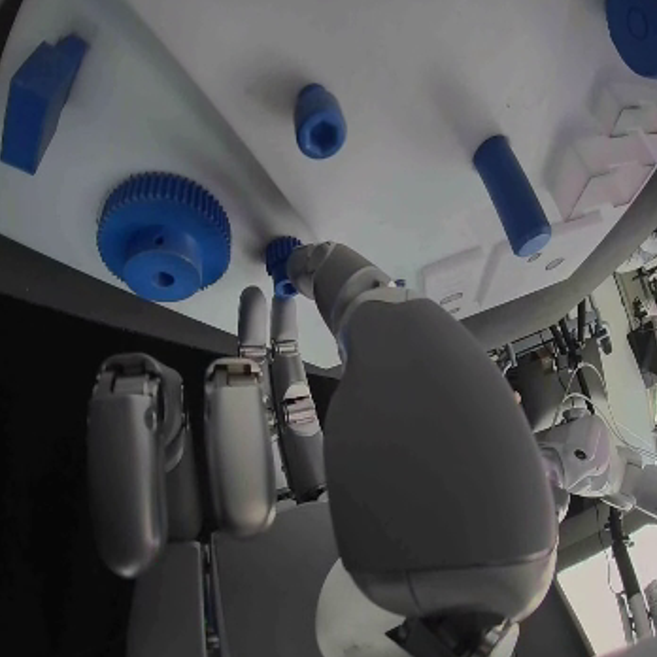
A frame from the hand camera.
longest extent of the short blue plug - 17 millimetres
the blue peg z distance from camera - 72 millimetres
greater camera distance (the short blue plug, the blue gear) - the blue gear
